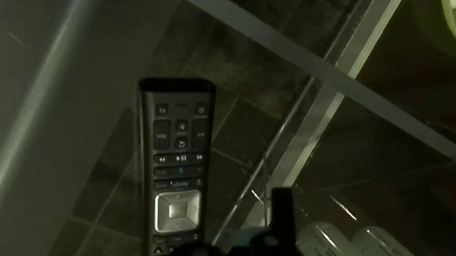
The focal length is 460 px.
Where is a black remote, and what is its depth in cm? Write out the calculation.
Location: (176, 100)
Edge pixels: (144, 175), (207, 175)
Size in the image = 207 − 144 = 63 px
Actual size ≈ 4.4 cm
Depth = focal length × actual size / size in the image = 460 × 4.4 / 63 = 32.1 cm
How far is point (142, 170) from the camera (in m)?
0.324
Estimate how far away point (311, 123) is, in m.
0.407
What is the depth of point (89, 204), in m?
0.346
